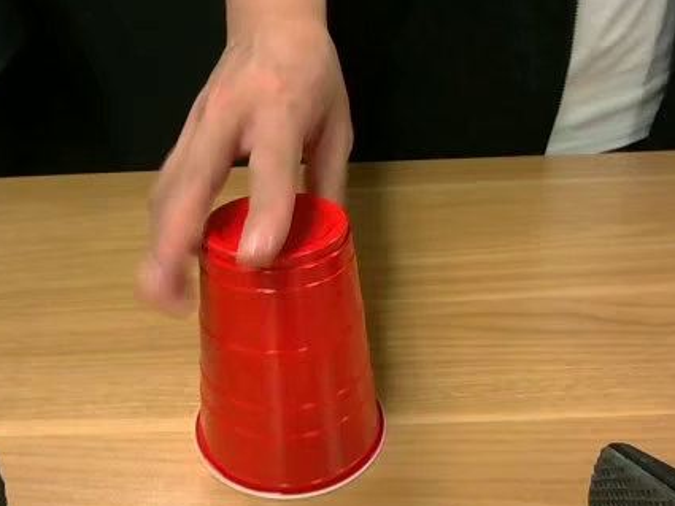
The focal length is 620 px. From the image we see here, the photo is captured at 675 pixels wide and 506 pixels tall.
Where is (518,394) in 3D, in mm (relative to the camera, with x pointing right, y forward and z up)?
(94, 328, -74)

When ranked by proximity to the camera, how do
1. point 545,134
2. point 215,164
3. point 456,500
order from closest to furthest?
point 215,164 < point 456,500 < point 545,134

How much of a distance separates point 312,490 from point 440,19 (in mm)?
484

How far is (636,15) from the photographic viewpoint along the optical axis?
61.0cm

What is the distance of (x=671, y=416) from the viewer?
313 millimetres

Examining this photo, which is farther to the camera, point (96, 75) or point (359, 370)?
point (96, 75)

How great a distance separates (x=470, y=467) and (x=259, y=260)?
0.470 ft

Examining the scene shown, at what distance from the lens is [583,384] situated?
33.5 centimetres

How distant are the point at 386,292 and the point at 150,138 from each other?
14.98 inches

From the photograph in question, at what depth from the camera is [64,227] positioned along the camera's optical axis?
50.6 centimetres

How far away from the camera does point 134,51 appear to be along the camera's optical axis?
62.7 cm

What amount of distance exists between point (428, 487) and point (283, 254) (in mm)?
125

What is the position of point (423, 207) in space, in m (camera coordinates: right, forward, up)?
(0.071, 0.527, 0.038)

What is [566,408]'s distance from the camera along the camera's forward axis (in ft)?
1.05

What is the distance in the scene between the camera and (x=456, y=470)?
0.934 feet

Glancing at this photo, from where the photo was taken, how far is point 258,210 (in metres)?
0.23

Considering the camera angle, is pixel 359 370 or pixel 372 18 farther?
pixel 372 18

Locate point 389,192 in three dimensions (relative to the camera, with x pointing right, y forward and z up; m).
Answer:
(0.045, 0.555, 0.053)

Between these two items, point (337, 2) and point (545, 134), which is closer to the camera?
point (337, 2)

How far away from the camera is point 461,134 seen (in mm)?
664

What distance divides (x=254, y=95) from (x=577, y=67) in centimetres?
47.3

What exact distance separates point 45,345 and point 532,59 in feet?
1.68

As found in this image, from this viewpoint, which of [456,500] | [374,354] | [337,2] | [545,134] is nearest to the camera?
[456,500]
